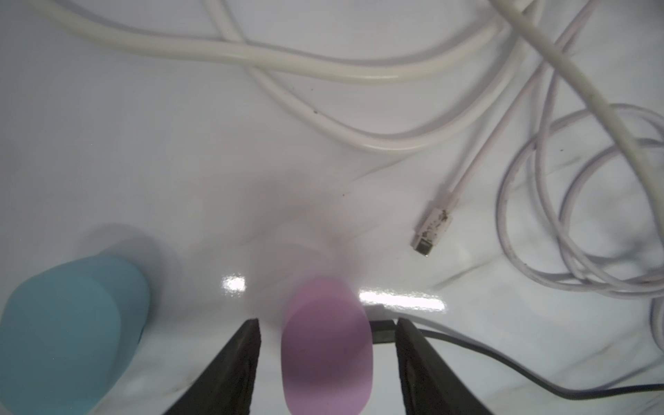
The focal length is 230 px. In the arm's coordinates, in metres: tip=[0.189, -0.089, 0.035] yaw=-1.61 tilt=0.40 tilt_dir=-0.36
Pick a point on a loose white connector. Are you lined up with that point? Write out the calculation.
Loose white connector: at (432, 230)
Spot straight below the gripper: (329, 334)
Error right in the image: about 0.057 m
Error up in the image: about 0.034 m
Image right, in the arm's axes = (cos(yaw), sin(yaw)) = (cos(-1.61), sin(-1.61)) = (-0.039, -0.999)
Image up, in the arm's axes = (-sin(yaw), cos(yaw)) = (0.999, -0.039)
Move = error right * image right + error up * image up = 0.057 * (-0.039, -0.999) + 0.034 * (0.999, -0.039) = (0.032, -0.058) m
Target = tip + move = (0.189, -0.089) + (0.032, -0.058) = (0.221, -0.147) m
Length of the move = sqrt(0.032^2 + (-0.058)^2) = 0.066 m
Lined up (within 0.02 m)? 0.066 >= 0.02, so no
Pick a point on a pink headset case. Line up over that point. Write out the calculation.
Pink headset case: at (325, 345)
Spot straight below the gripper: (329, 334)
Error right in the image: about -0.002 m
Error up in the image: about -0.002 m
Image right, in the arm's axes = (cos(yaw), sin(yaw)) = (cos(-1.61), sin(-1.61)) = (-0.039, -0.999)
Image up, in the arm's axes = (-sin(yaw), cos(yaw)) = (0.999, -0.039)
Move = error right * image right + error up * image up = -0.002 * (-0.039, -0.999) + (-0.002) * (0.999, -0.039) = (-0.002, 0.002) m
Target = tip + move = (0.189, -0.089) + (-0.002, 0.002) = (0.187, -0.087) m
Length of the move = sqrt((-0.002)^2 + 0.002^2) = 0.003 m
Lined up before moving (within 0.02 m)? 0.003 < 0.02, so yes
